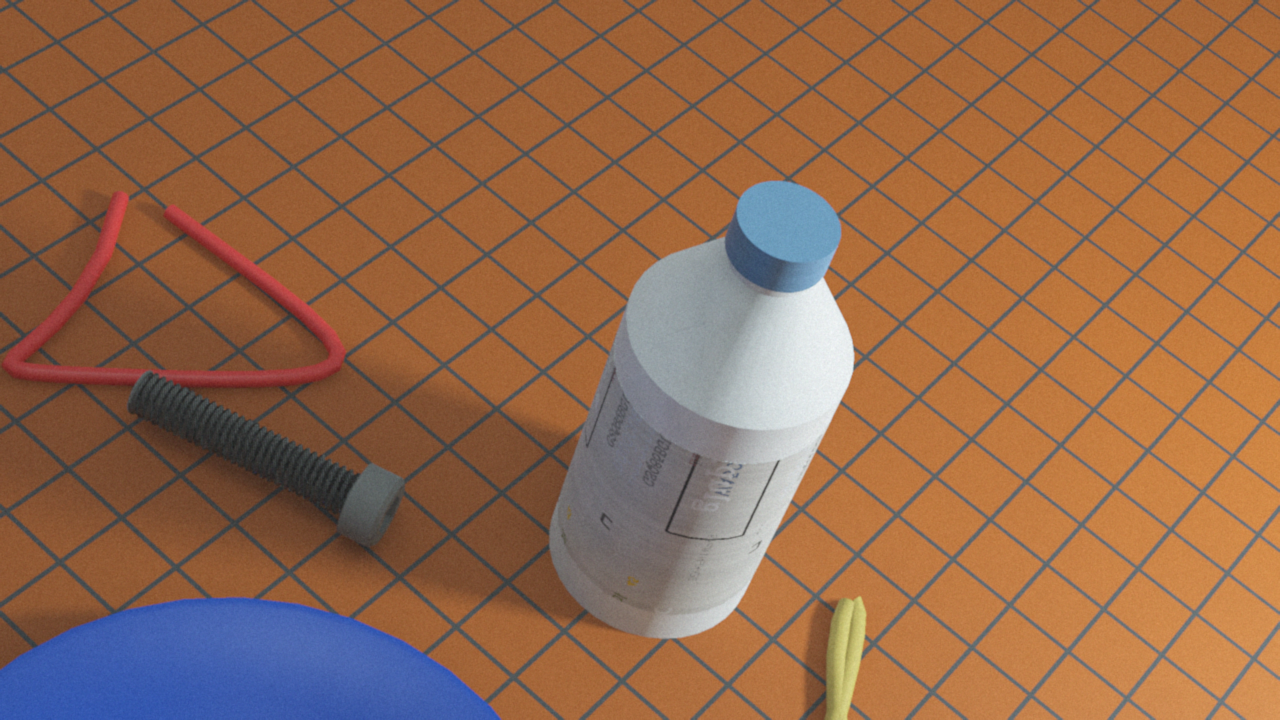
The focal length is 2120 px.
the bottle near 705,419 z-depth ... 602 mm
depth reading for the point at 620,307 ... 775 mm
point-to-point distance the bolt near 273,457–the point at 816,186 ... 266 mm
the bolt near 273,457 camera range ... 678 mm
the point at 158,716 z distance from camera ... 623 mm
